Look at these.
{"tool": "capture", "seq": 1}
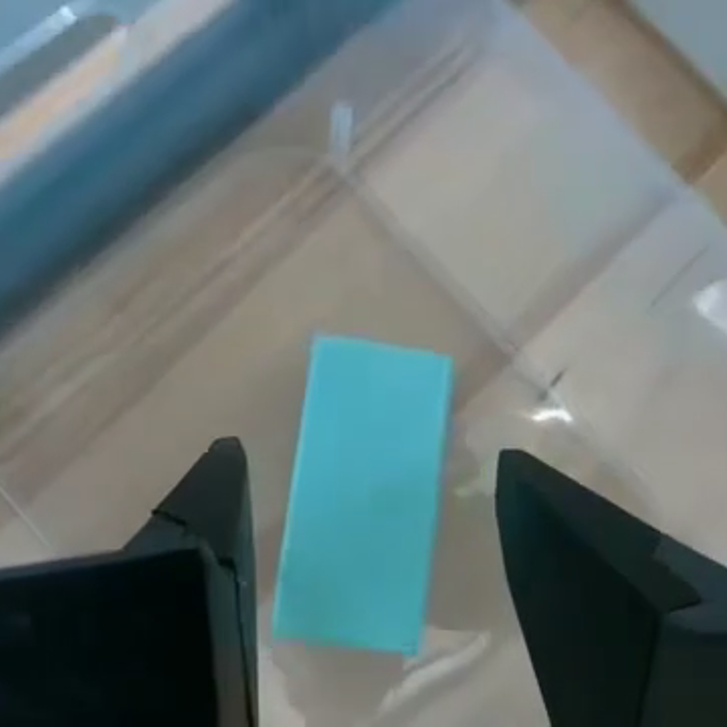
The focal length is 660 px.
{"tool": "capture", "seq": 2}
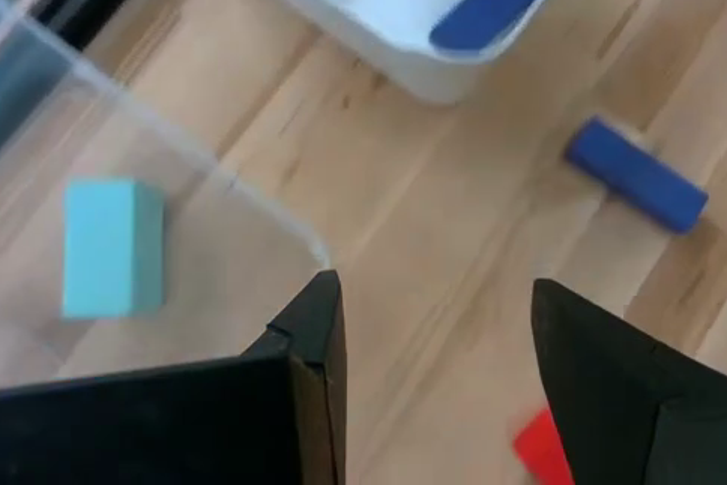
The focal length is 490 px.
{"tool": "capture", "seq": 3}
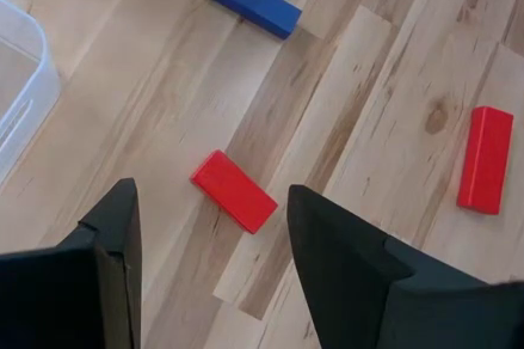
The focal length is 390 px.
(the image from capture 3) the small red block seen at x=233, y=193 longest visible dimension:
63 millimetres.
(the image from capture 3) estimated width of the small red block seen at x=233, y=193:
30 millimetres.
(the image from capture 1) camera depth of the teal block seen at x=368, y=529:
130 millimetres.
